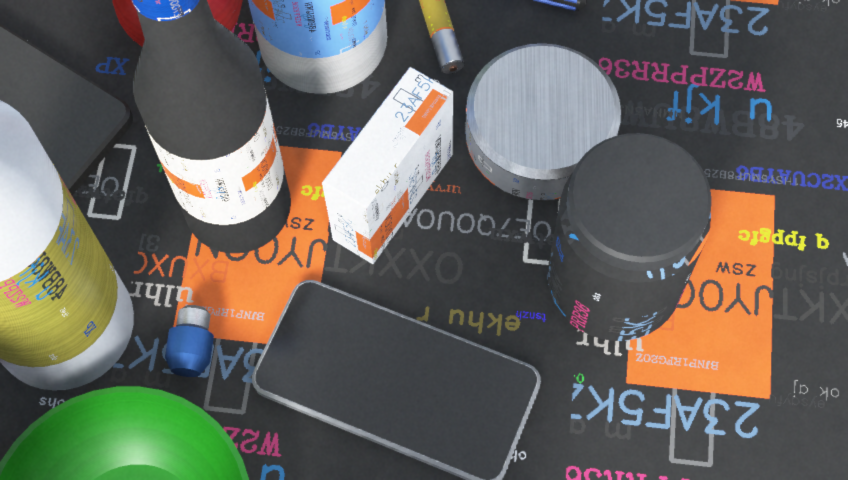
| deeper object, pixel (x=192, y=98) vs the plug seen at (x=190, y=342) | plug seen at (x=190, y=342) |
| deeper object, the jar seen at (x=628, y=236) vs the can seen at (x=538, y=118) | can |
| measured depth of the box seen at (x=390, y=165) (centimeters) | 69.5 |
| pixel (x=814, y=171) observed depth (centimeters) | 77.3 |
